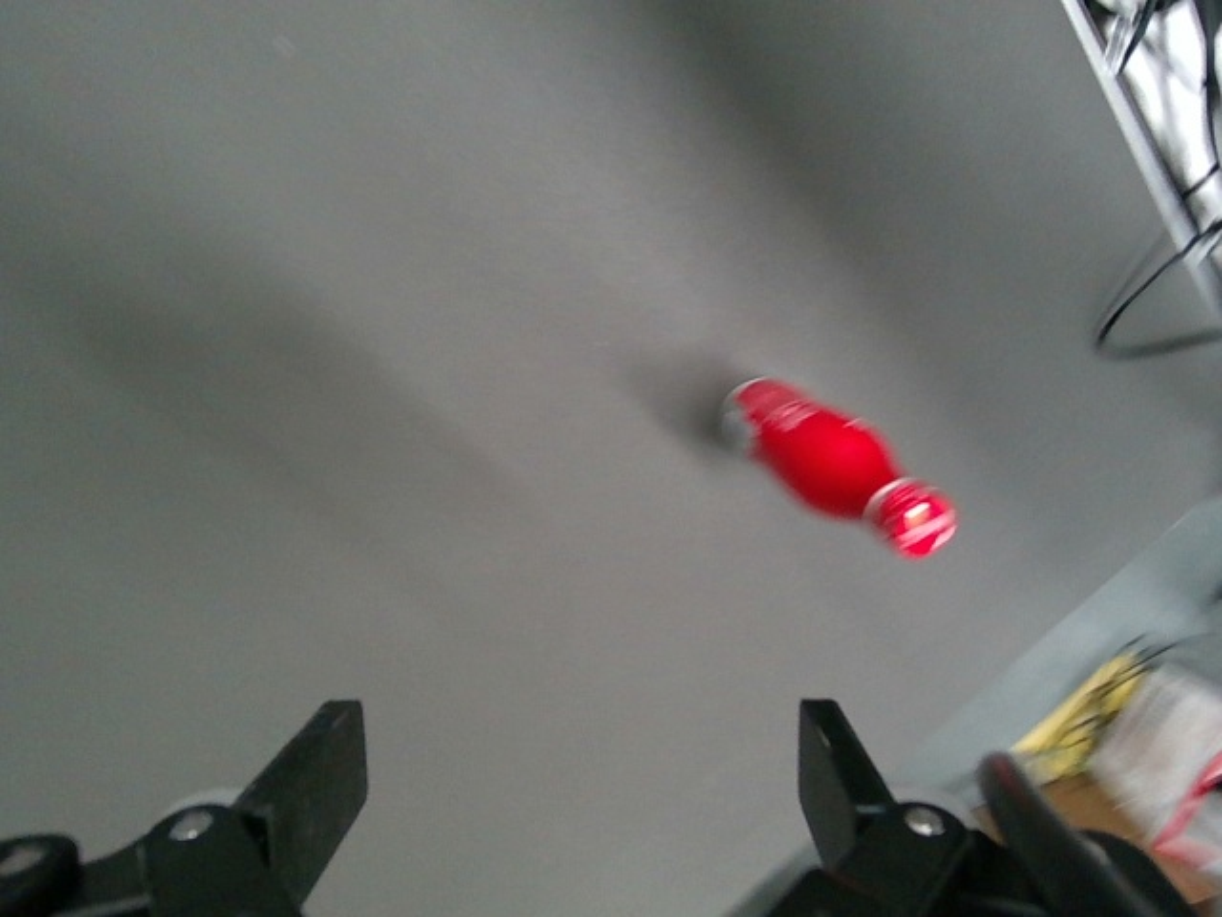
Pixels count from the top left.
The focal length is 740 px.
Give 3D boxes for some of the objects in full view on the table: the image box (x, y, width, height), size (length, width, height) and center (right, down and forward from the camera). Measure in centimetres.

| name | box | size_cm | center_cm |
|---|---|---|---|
| red bottle | [722, 378, 235, 182] | [4.8, 4.4, 17.8] | [10.5, -0.5, 39.0] |

